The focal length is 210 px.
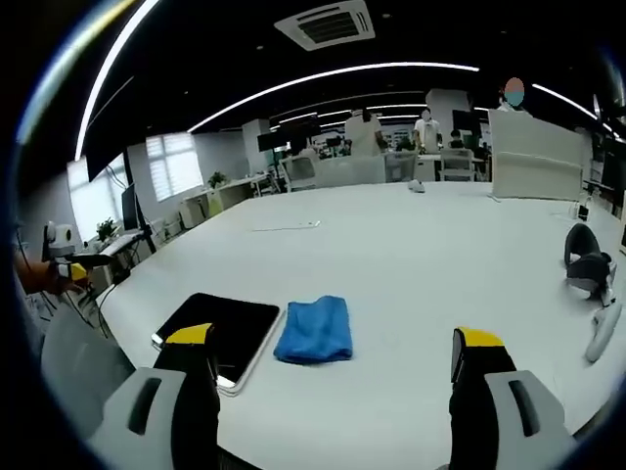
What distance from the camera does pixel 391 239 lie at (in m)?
0.48

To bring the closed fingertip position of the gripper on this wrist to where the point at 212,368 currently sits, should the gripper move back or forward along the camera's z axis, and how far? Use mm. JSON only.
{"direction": "back", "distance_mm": 54}

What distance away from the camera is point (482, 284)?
27.4cm

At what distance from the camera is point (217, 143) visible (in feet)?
16.92

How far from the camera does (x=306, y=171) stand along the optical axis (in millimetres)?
2149

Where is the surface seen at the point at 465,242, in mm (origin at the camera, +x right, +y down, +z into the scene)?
(326, 11, 406)

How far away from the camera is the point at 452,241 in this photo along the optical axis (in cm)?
42.3

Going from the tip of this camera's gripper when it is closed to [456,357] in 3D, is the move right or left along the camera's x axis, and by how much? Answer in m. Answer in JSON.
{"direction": "right", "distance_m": 0.055}

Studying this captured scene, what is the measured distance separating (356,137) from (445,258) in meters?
2.28

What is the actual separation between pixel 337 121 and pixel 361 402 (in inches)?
243.14

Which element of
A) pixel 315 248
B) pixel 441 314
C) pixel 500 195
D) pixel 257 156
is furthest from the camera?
pixel 257 156

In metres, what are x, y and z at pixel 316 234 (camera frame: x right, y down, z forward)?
(-0.028, -0.009, 0.578)

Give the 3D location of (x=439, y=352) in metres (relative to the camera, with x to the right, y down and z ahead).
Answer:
(0.137, 0.139, 0.194)

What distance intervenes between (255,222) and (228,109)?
4.94m

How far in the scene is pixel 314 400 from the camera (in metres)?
0.17

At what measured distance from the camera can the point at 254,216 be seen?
0.87 metres

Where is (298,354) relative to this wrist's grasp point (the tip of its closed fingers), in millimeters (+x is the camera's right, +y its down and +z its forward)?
(-44, 85, 88)

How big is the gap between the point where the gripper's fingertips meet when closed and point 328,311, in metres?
0.15

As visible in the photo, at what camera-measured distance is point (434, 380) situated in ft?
0.53

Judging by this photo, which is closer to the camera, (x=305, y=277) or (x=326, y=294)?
(x=326, y=294)

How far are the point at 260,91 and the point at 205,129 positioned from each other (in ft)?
7.87

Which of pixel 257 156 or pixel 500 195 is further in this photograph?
pixel 257 156

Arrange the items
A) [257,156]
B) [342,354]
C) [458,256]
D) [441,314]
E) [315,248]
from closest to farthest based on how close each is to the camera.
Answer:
1. [342,354]
2. [441,314]
3. [458,256]
4. [315,248]
5. [257,156]

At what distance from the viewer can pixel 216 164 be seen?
518.6 cm

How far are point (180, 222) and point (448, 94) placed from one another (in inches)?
294.53

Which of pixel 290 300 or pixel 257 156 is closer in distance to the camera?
pixel 290 300

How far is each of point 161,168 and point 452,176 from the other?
6.11 metres
